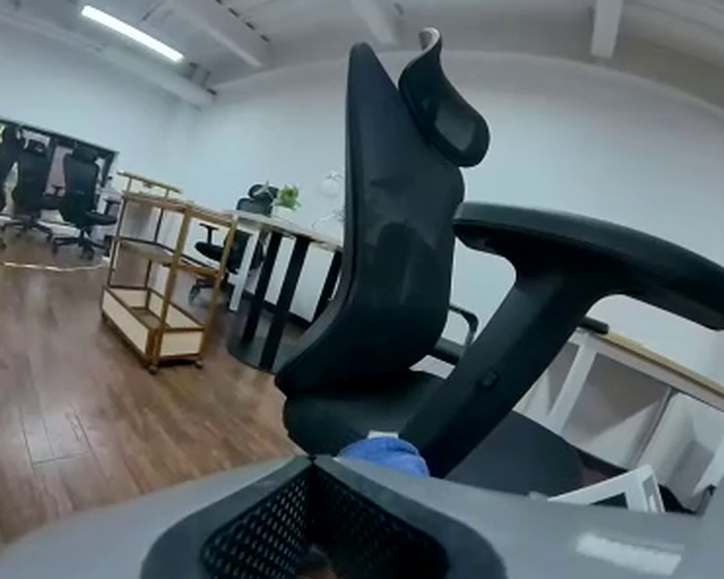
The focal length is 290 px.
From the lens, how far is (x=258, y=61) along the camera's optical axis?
3.001 m

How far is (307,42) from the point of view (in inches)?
110.80

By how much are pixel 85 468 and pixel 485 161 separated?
106.83 inches

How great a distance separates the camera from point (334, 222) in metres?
2.551

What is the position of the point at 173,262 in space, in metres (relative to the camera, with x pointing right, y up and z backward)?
(-0.711, 0.117, -0.991)

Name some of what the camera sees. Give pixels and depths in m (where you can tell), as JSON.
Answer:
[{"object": "low wooden trolley", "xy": [155, 309]}, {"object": "blue cloth", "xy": [381, 456], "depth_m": 0.203}, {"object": "chair", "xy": [401, 246], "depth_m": 0.563}]

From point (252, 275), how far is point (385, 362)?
255.0cm

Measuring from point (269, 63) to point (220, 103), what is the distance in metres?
0.979

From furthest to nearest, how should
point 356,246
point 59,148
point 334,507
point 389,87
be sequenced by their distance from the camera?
point 59,148
point 389,87
point 356,246
point 334,507

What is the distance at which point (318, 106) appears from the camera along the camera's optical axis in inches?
110.01

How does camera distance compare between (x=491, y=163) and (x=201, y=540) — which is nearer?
(x=201, y=540)

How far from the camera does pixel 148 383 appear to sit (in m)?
0.928

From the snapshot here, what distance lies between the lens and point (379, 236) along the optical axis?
19.26 inches

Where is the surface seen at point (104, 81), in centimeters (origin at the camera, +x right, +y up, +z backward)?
(-322.8, 289.1, -261.5)

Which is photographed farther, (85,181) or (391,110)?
(85,181)

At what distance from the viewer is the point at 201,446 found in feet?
2.474

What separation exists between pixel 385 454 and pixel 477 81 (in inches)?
113.87

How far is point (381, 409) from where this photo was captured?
0.451 metres
